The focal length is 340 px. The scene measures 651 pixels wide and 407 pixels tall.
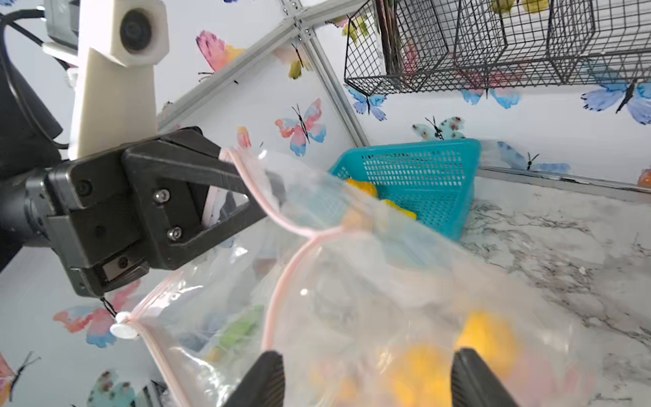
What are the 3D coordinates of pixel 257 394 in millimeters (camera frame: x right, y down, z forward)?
(-15, 40, 82)

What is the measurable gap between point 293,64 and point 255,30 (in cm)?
11.5

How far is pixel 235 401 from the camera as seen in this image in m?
0.079

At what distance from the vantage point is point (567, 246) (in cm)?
49.3

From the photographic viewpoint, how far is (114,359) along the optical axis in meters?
0.737

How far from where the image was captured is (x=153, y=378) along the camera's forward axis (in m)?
0.785

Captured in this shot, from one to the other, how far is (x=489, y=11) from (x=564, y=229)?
1.120ft

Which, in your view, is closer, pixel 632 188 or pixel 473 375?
pixel 473 375

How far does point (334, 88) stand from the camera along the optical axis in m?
0.884

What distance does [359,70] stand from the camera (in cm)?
78.1

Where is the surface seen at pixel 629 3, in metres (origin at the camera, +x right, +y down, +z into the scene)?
(0.355, -0.218, 0.345)

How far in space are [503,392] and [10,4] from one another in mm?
790

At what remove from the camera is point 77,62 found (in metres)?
0.166

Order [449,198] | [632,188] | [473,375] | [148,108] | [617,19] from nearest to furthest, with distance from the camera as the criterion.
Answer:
[473,375]
[148,108]
[617,19]
[632,188]
[449,198]

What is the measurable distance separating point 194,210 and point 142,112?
5.8 cm

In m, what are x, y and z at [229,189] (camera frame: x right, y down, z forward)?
(-0.045, -0.007, 0.166)

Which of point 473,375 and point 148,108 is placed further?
point 148,108

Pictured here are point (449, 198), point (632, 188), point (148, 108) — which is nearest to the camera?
point (148, 108)

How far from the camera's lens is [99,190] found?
16.3 cm

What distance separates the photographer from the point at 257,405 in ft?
0.265

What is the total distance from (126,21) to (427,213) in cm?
61.9

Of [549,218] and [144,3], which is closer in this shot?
[144,3]

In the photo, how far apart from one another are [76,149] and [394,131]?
771mm
